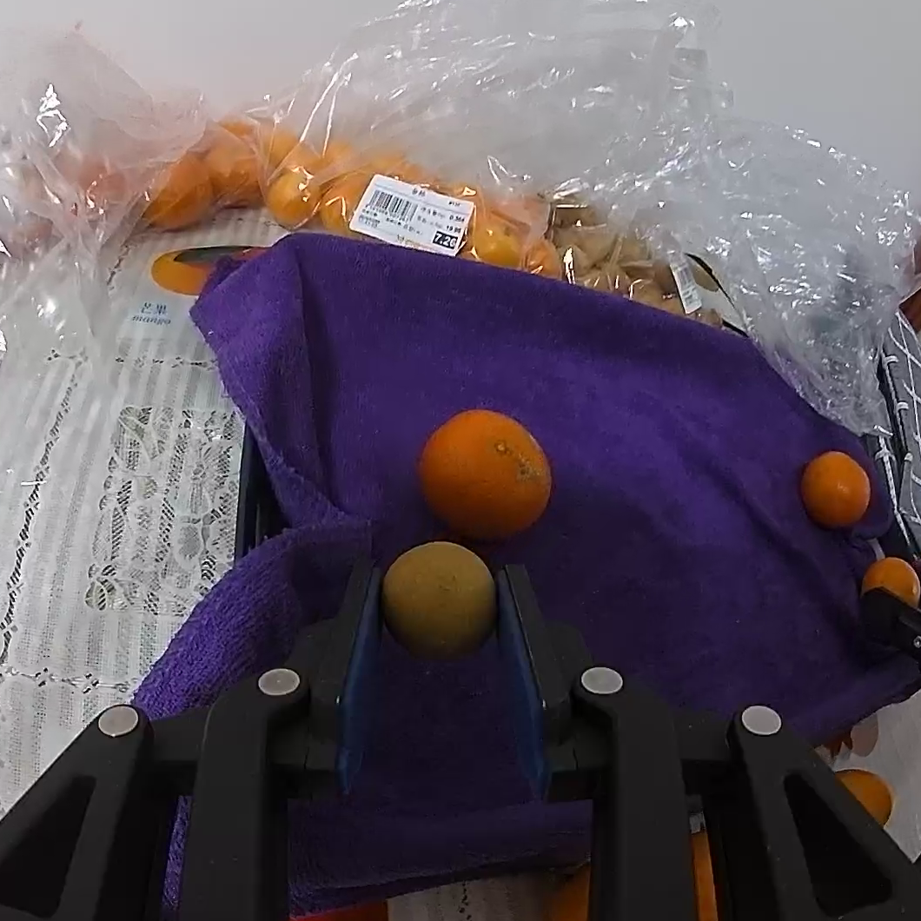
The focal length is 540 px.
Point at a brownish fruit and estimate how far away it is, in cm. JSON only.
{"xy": [438, 598], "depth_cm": 10.4}
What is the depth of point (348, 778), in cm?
6.5
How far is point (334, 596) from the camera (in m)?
0.131
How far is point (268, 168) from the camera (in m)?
0.249
